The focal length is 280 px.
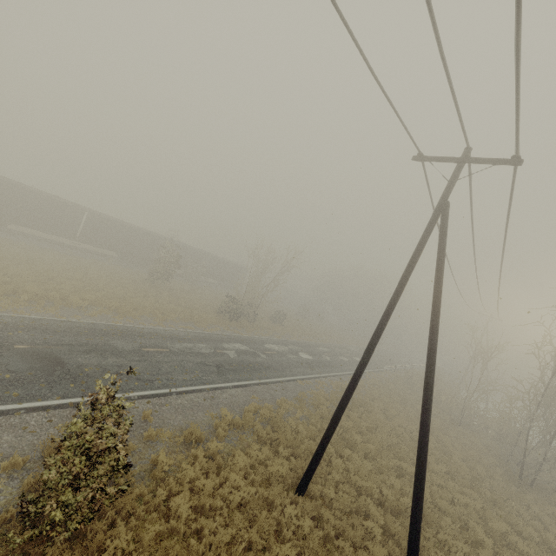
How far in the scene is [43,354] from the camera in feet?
35.8

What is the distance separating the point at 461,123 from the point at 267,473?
12272 mm

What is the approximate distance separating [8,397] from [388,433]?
18026 millimetres

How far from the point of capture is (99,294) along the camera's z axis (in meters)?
20.6

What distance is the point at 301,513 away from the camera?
28.0 ft

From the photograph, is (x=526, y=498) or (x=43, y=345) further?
(x=526, y=498)

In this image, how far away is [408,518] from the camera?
9.74 metres

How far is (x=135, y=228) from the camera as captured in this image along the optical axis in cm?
3497

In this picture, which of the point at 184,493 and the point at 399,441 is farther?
the point at 399,441

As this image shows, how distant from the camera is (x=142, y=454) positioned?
848 centimetres

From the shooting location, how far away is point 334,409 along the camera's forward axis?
1753cm

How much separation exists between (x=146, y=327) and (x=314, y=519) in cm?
1442

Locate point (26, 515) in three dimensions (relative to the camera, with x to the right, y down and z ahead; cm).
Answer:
(-490, 463, 541)

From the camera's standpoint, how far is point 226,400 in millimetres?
13500

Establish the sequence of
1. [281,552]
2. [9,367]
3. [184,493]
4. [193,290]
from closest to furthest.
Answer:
[281,552] < [184,493] < [9,367] < [193,290]

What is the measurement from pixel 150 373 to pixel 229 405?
154 inches

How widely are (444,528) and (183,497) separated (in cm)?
994

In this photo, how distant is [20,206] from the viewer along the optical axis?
2670 cm

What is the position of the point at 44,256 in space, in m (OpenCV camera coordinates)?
(-21.12, -1.93, 25.17)

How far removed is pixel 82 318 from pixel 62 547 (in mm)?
13199

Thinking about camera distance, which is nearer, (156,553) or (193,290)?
(156,553)

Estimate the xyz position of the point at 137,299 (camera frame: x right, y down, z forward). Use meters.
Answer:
(-11.74, 1.78, 23.27)

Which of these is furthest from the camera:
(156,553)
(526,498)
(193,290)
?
(193,290)
